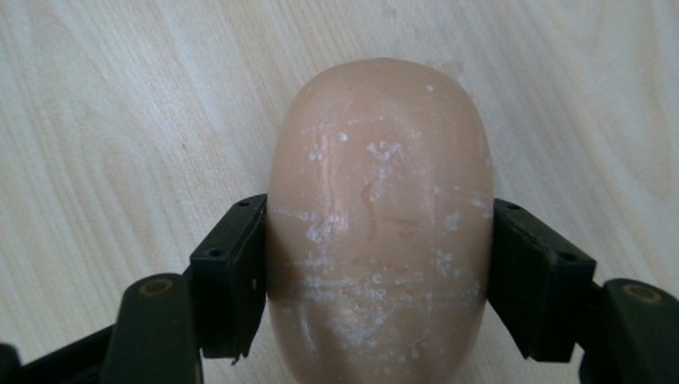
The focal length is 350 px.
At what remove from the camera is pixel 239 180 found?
0.392 ft

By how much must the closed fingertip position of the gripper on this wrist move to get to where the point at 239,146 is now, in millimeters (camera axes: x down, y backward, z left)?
(-22, -7, 43)

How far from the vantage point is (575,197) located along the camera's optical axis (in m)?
0.12

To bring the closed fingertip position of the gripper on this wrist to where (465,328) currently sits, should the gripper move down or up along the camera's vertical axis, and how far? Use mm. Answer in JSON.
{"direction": "down", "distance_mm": 24}

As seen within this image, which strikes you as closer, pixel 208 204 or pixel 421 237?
pixel 421 237

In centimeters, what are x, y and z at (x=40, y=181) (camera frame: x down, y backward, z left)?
(-0.3, -11.9, 10.3)

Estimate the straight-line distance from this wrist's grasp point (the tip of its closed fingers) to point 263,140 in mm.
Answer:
43

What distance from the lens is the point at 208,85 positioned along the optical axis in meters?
0.12

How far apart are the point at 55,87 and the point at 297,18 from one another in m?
0.09

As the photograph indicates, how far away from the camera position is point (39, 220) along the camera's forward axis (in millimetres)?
119

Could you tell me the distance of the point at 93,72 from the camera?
0.386 ft

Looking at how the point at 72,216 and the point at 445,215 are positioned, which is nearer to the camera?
the point at 445,215

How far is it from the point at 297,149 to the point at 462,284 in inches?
1.83

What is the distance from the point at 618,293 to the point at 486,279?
0.03 meters

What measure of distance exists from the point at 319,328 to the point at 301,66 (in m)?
0.09

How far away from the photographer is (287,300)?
0.08 metres

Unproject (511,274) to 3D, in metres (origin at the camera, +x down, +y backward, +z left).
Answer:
(0.019, -0.078, -0.039)

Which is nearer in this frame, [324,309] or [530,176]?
[324,309]

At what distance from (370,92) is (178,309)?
57mm

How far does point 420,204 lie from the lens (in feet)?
0.24

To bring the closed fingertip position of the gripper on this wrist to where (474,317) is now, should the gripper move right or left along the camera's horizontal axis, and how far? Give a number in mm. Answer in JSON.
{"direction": "right", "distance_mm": 23}

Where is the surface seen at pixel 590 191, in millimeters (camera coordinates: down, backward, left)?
(0, -119, -87)

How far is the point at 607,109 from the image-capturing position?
4.66 inches

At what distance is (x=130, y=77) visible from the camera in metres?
0.12

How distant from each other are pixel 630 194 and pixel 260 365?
0.14 meters
